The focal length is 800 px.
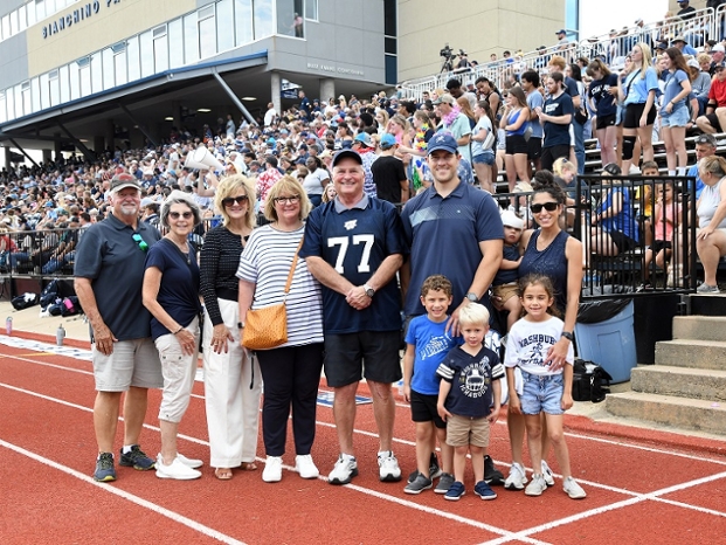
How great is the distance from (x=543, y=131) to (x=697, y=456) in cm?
652

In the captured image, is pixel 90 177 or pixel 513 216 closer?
pixel 513 216

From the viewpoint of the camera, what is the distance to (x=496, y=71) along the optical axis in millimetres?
24453

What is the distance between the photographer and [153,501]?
212 inches

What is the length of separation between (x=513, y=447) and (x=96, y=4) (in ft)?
138

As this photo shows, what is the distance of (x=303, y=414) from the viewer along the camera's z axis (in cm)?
589

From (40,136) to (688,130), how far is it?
39.6m

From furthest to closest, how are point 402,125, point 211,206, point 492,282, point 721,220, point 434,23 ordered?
point 434,23, point 211,206, point 402,125, point 721,220, point 492,282

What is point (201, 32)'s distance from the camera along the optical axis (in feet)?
115

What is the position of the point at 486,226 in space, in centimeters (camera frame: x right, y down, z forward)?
(84, -31, 544)

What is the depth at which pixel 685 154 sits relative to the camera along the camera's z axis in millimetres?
11074

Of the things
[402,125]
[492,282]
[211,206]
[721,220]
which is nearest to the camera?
[492,282]

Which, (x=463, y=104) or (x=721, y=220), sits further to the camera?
(x=463, y=104)

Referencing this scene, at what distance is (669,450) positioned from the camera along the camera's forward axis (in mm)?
6389

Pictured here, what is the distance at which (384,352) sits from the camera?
5629 mm

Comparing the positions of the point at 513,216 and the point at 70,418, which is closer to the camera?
the point at 513,216

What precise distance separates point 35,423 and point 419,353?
4714 millimetres

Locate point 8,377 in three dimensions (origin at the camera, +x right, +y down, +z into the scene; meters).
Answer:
(-5.02, 1.48, 11.30)

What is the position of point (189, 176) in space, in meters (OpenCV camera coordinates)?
(-4.58, -2.56, 21.20)

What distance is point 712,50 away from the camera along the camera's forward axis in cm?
1500

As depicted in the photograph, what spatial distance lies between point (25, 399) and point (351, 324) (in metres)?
5.64

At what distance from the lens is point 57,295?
19.1m

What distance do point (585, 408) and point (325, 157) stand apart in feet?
29.2
